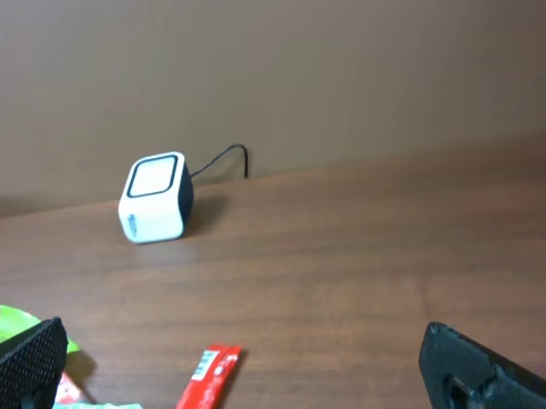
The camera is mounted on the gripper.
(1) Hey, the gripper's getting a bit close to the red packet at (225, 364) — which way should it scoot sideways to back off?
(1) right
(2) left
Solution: (1) right
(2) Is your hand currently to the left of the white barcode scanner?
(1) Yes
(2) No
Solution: (2) No
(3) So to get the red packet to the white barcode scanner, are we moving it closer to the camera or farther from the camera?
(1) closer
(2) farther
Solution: (2) farther
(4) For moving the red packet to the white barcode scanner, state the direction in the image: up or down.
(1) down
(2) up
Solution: (2) up
